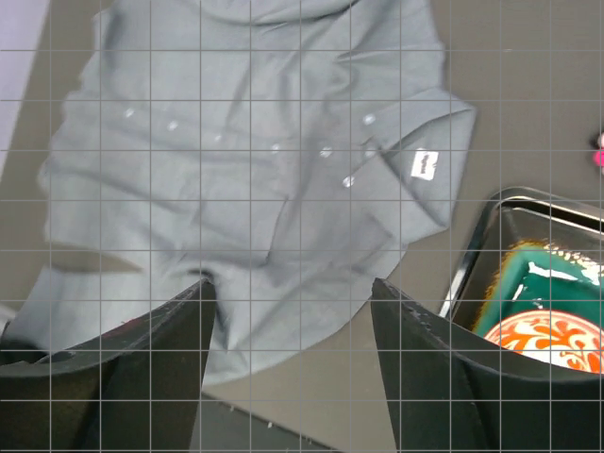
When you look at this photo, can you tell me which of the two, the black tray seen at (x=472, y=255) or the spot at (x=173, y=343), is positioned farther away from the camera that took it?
the black tray seen at (x=472, y=255)

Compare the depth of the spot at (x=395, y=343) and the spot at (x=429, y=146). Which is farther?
the spot at (x=429, y=146)

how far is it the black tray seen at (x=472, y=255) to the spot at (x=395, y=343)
309 mm

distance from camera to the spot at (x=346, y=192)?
439 mm

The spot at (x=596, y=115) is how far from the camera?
370 mm

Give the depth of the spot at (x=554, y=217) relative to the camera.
365 mm

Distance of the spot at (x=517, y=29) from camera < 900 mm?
yes

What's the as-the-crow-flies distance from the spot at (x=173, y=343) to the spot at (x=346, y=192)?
360 mm

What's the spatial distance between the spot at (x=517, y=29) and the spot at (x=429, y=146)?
161 mm

